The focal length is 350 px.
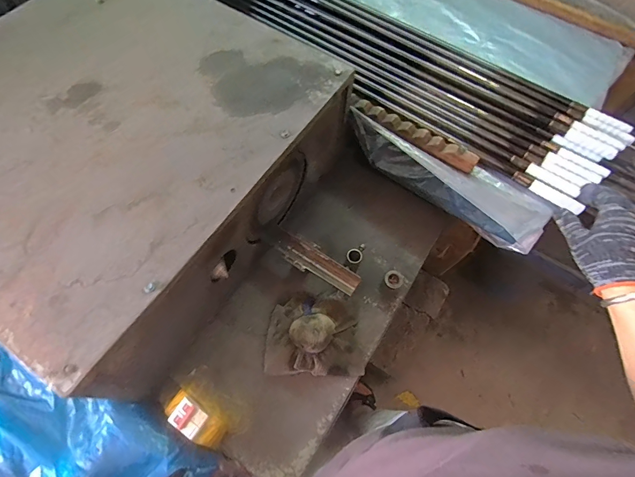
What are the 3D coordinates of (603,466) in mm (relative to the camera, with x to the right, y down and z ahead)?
(181, 144, 218)

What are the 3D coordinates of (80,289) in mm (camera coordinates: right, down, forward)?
(-266, 57, 387)

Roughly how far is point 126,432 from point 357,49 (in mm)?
746

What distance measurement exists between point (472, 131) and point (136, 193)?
544 millimetres

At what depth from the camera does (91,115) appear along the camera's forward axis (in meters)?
0.48

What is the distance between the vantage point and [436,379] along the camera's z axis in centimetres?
123.7

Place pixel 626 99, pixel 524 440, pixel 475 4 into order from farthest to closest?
pixel 626 99 > pixel 475 4 > pixel 524 440

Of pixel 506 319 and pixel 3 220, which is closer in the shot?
pixel 3 220

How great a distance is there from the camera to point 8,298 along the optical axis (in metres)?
0.38

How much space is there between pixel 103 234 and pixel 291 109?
30.4 cm

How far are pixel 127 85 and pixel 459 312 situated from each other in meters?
1.18

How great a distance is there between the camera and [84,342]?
1.199 feet

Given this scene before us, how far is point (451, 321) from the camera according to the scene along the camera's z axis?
1251 millimetres

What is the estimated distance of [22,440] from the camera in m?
0.46

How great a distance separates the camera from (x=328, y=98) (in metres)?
0.52

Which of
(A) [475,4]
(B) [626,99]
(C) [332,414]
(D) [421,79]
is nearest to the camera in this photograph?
(C) [332,414]

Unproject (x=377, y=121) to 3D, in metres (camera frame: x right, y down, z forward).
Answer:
(0.107, -0.206, 0.611)

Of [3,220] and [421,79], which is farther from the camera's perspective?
[421,79]

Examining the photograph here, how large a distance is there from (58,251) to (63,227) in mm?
30

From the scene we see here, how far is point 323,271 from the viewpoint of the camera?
57.3cm

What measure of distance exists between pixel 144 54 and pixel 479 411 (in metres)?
1.36

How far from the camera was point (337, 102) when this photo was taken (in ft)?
1.84

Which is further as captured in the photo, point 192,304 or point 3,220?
point 192,304
